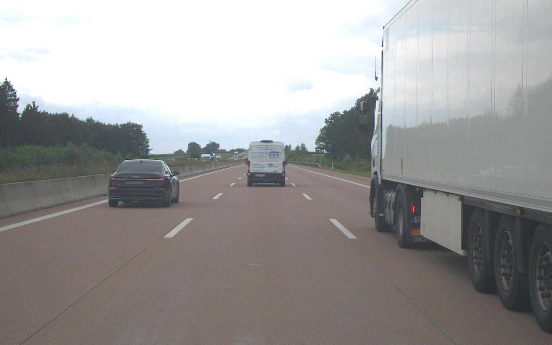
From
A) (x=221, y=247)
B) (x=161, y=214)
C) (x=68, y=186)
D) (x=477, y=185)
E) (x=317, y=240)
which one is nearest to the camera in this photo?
(x=477, y=185)

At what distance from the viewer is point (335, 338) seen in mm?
8536

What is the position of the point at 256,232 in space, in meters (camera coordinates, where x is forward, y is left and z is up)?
(20.42, 0.40, -1.21)

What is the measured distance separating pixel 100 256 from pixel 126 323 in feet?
20.8

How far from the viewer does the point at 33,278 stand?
12565 millimetres

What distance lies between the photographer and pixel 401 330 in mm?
8956

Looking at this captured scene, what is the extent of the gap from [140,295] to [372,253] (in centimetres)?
591

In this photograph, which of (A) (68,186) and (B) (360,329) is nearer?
(B) (360,329)

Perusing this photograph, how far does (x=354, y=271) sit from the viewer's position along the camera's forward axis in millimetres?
13548

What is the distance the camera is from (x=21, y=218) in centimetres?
2446

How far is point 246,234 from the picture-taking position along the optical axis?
19.8 meters

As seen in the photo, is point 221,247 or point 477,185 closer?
point 477,185

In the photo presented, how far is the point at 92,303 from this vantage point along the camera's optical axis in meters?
10.6

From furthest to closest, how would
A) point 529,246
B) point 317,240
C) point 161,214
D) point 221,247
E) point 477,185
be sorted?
point 161,214 > point 317,240 > point 221,247 > point 477,185 > point 529,246

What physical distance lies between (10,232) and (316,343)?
42.1 ft

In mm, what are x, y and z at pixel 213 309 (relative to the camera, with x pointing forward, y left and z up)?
(10168, 630, -1369)

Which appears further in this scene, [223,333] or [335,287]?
[335,287]

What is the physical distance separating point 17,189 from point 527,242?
18.9 meters

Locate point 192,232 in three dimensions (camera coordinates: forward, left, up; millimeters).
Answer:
(20372, 1682, -1197)

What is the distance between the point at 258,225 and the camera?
22507mm

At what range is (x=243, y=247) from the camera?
17073 mm

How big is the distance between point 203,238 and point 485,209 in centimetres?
832

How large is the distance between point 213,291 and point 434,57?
16.4ft
